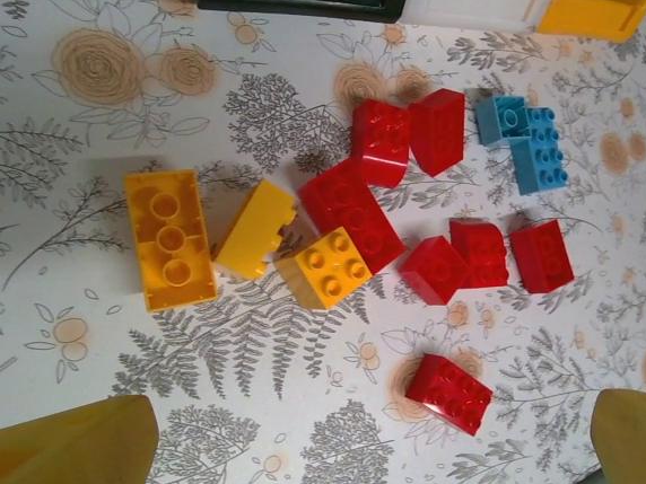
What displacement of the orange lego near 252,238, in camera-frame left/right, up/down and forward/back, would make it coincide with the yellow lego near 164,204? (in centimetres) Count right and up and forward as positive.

[-4.1, +1.6, -0.5]

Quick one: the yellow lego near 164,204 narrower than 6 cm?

yes

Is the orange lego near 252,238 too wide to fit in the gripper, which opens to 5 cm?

no

